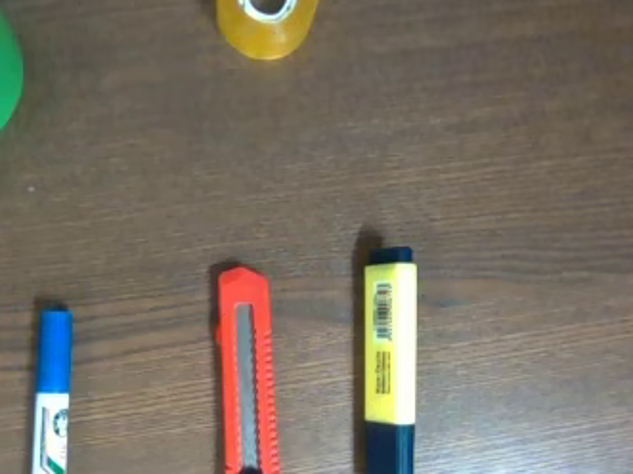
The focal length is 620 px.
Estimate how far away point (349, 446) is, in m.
0.308
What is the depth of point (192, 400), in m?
0.303
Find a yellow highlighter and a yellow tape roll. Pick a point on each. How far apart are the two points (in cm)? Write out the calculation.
Yellow highlighter: at (391, 278), depth ~ 29.2 cm
Yellow tape roll: at (266, 33), depth ~ 29.8 cm
Difference across the image ~ 13.2 cm
Depth difference = 29.8 - 29.2 = 0.6 cm
Distance = sqrt(difference across the image**2 + depth difference**2) = sqrt(13.2**2 + 0.6**2) = 13.2 cm
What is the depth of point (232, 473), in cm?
29.4
